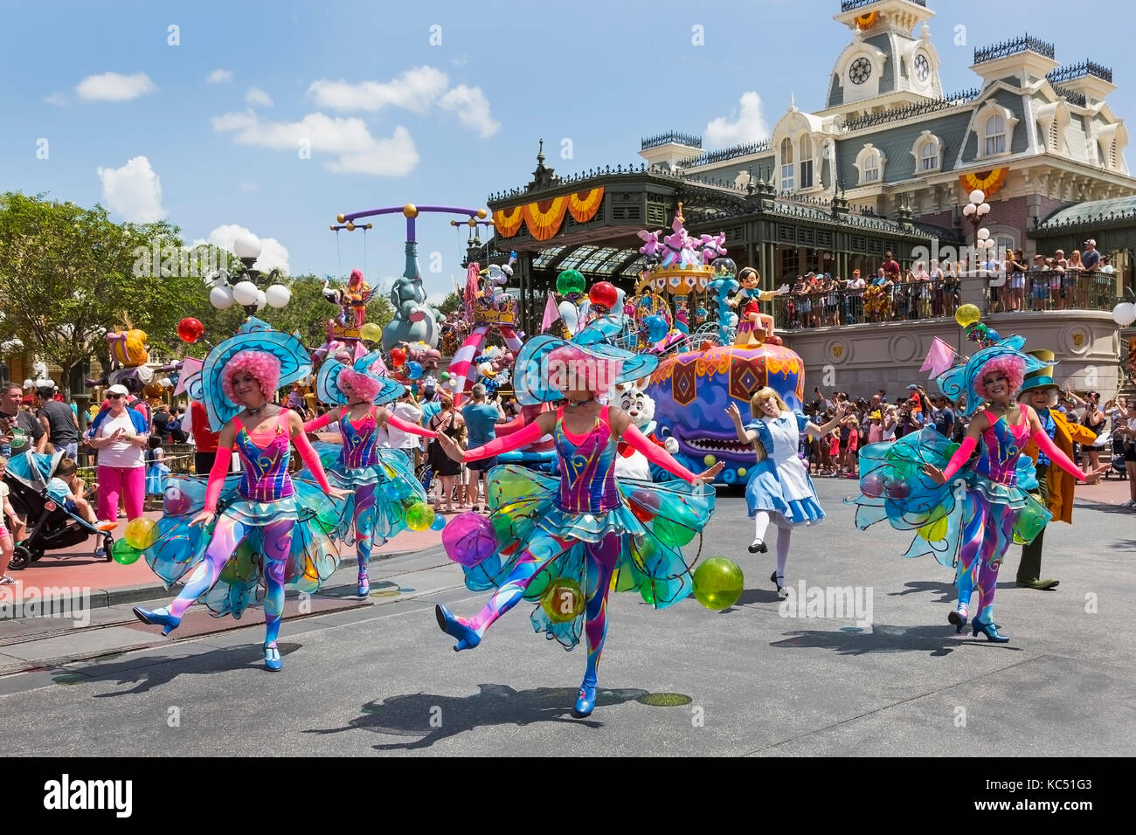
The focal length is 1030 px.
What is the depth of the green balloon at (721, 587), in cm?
507.8
